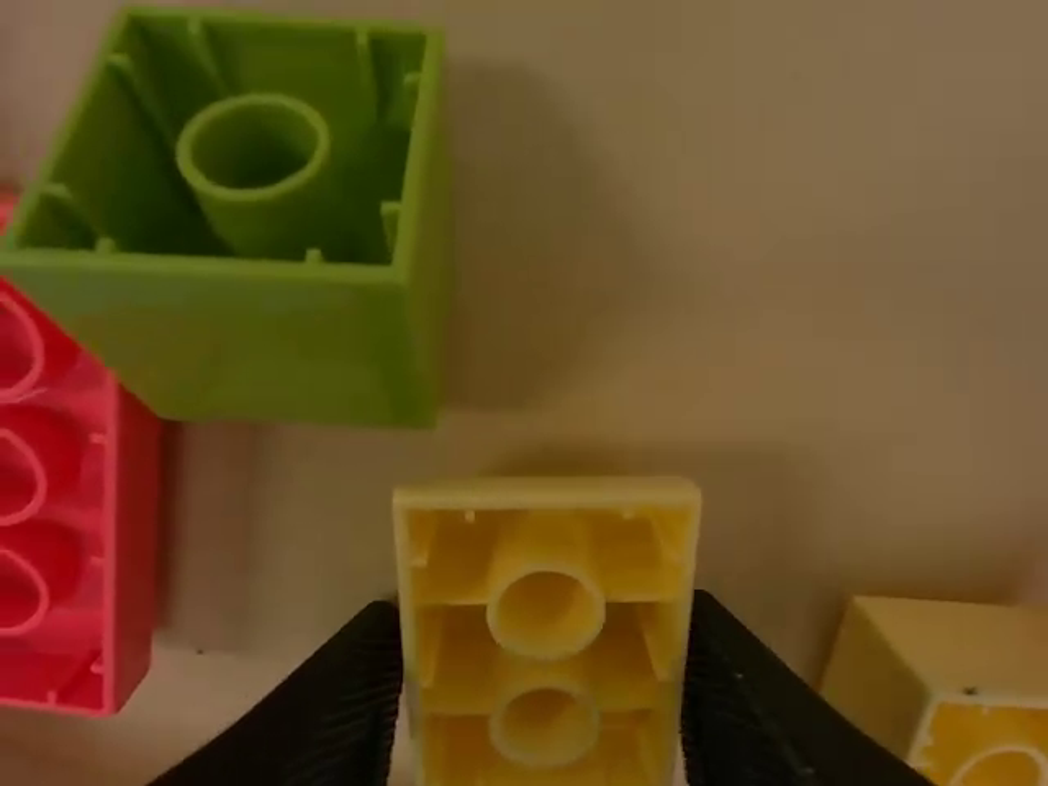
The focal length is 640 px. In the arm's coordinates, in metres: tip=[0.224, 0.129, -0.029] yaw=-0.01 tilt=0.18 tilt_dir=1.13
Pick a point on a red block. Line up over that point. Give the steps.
Red block: pixel (121, 541)
Going straight down, the gripper lands at: (541, 631)
Offset right in the image ≈ -0.053 m
Offset up in the image ≈ 0.021 m
Image right, in the arm's axes = (cos(yaw), sin(yaw)) = (cos(-0.01), sin(-0.01)) = (1.000, -0.010)
Image up, in the arm's axes = (-sin(yaw), cos(yaw)) = (0.010, 1.000)
Move = offset right * image right + offset up * image up = -0.053 * (1.000, -0.010) + 0.021 * (0.010, 1.000) = (-0.053, 0.022) m
Target = tip + move = (0.224, 0.129) + (-0.053, 0.022) = (0.171, 0.151) m
Distance to move = sqrt((-0.053)^2 + 0.022^2) = 0.057 m
Lined up before the move (within 0.02 m)? 0.057 >= 0.02, so no
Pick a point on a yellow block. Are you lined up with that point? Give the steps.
Yellow block: pixel (544, 609)
Going straight down, the gripper lands at: (541, 631)
Offset right in the image ≈ -0.001 m
Offset up in the image ≈ 0.012 m
Image right, in the arm's axes = (cos(yaw), sin(yaw)) = (cos(-0.01), sin(-0.01)) = (1.000, -0.010)
Image up, in the arm's axes = (-sin(yaw), cos(yaw)) = (0.010, 1.000)
Move = offset right * image right + offset up * image up = -0.001 * (1.000, -0.010) + 0.012 * (0.010, 1.000) = (-0.001, 0.012) m
Target = tip + move = (0.224, 0.129) + (-0.001, 0.012) = (0.223, 0.141) m
Distance to move = sqrt((-0.001)^2 + 0.012^2) = 0.012 m
Lined up (within 0.02 m)? 0.012 < 0.02, so yes
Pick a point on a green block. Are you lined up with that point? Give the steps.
Green block: pixel (297, 328)
Going straight down, the gripper lands at: (541, 631)
Offset right in the image ≈ -0.024 m
Offset up in the image ≈ 0.051 m
Image right, in the arm's axes = (cos(yaw), sin(yaw)) = (cos(-0.01), sin(-0.01)) = (1.000, -0.010)
Image up, in the arm's axes = (-sin(yaw), cos(yaw)) = (0.010, 1.000)
Move = offset right * image right + offset up * image up = -0.024 * (1.000, -0.010) + 0.051 * (0.010, 1.000) = (-0.023, 0.051) m
Target = tip + move = (0.224, 0.129) + (-0.023, 0.051) = (0.201, 0.180) m
Distance to move = sqrt((-0.023)^2 + 0.051^2) = 0.056 m
Lined up (within 0.02 m)? 0.056 >= 0.02, so no
